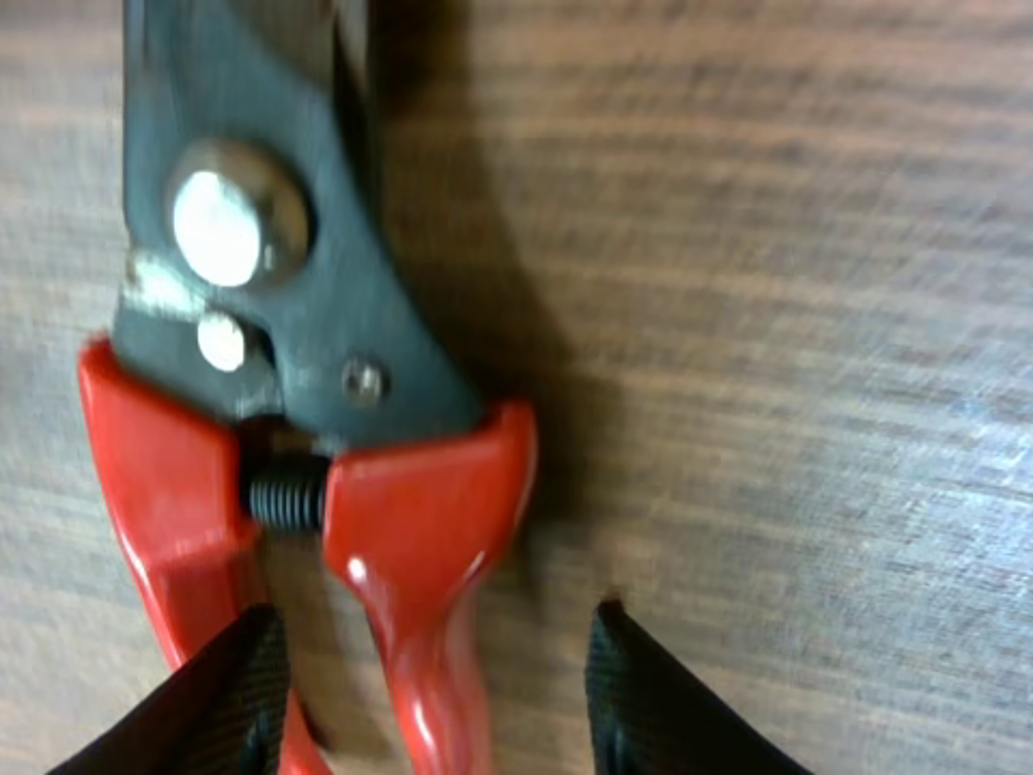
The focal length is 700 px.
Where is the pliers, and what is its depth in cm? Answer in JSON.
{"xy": [265, 326], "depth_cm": 7.1}
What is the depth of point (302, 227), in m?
0.064
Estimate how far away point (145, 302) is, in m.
0.073
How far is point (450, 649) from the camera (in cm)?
8.7
